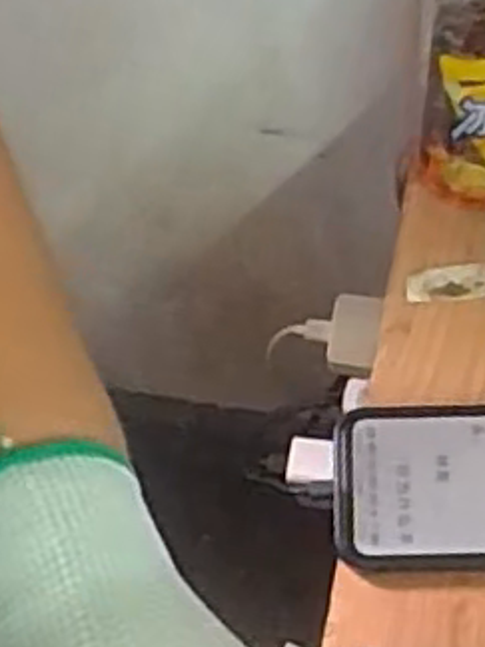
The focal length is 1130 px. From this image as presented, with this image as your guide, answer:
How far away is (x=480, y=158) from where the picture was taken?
0.574m

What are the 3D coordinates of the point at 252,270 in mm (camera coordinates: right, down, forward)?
(9, -45, 951)

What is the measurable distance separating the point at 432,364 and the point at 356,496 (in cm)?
9.2

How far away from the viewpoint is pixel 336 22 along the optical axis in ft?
2.259

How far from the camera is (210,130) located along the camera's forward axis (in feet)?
2.673

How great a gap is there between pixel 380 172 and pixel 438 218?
0.714ft

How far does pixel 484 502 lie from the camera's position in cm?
53.6

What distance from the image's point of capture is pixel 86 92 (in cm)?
80.8

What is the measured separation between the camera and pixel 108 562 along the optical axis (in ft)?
0.770

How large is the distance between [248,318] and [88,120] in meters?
0.238

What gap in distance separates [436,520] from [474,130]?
0.628ft

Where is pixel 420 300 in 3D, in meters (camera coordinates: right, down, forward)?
(0.097, -0.012, 0.606)

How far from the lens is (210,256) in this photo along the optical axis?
3.133ft

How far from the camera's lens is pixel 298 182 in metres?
0.874

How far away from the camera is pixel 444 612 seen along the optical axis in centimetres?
53.4

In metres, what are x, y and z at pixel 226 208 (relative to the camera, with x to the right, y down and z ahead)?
(-0.012, -0.091, 0.893)

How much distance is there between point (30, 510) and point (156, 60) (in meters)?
0.567

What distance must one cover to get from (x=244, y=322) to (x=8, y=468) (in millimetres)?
744
